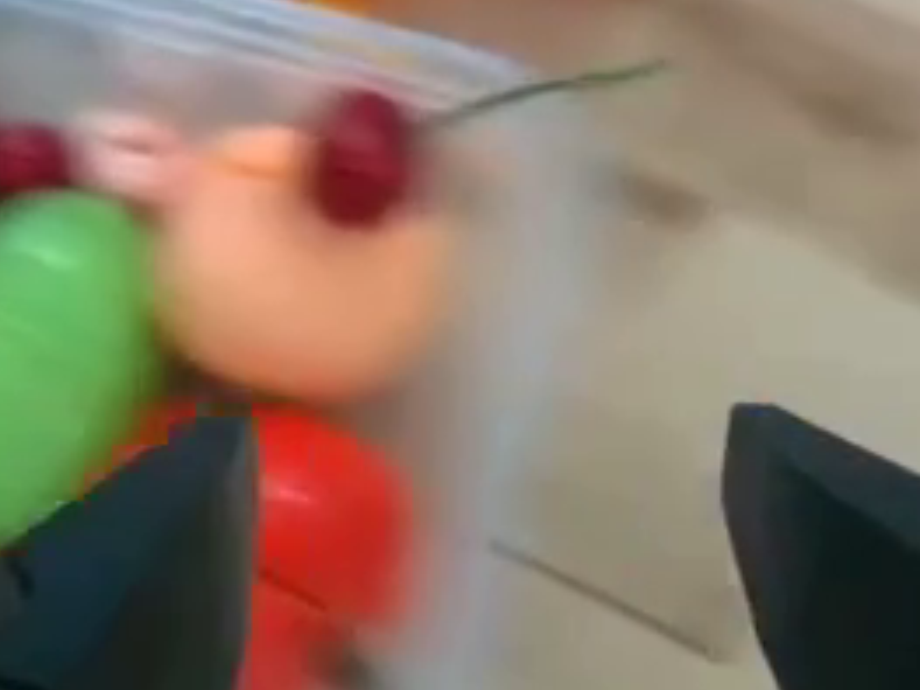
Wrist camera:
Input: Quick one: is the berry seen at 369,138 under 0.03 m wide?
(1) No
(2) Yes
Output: (2) Yes
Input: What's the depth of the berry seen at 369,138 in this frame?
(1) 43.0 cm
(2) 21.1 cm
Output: (2) 21.1 cm
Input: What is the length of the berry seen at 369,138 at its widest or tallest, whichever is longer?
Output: 2.6 cm
